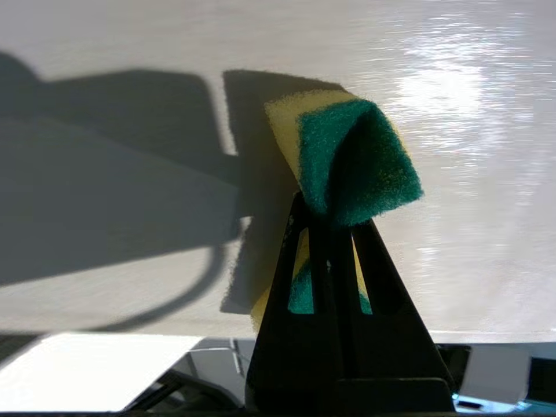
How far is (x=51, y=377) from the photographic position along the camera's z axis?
0.729ft

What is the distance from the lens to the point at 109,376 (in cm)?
25.1

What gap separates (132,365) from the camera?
262 mm

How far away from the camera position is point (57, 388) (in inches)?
8.91

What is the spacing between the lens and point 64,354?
0.736 ft

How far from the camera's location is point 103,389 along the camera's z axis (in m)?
0.251

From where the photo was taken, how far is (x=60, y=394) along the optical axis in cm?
23.0
